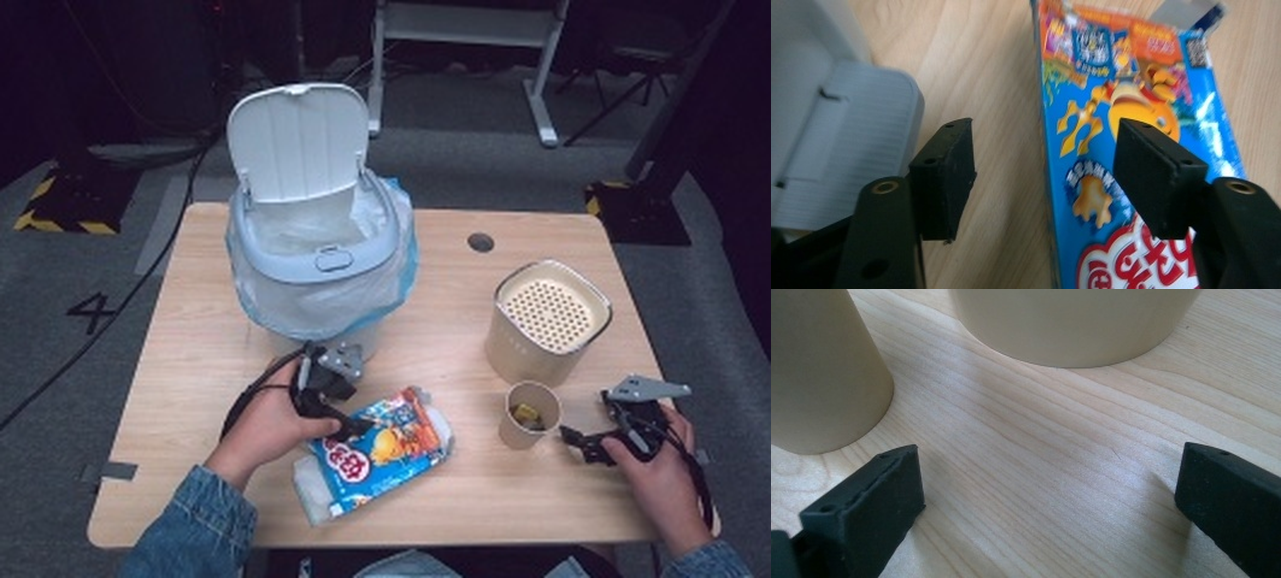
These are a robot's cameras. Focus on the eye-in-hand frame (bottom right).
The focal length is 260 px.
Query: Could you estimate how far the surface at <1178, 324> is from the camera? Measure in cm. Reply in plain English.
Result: The surface at <1178, 324> has a depth from the camera of 13.6 cm.
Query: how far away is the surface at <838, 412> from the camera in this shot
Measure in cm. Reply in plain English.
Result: The surface at <838, 412> is at a depth of 9.3 cm.
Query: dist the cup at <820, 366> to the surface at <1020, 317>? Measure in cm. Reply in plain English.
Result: The straight-line distance between the cup at <820, 366> and the surface at <1020, 317> is 7.2 cm.
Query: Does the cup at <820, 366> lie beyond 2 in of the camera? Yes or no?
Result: Yes
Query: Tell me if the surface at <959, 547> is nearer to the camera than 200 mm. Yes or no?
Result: Yes
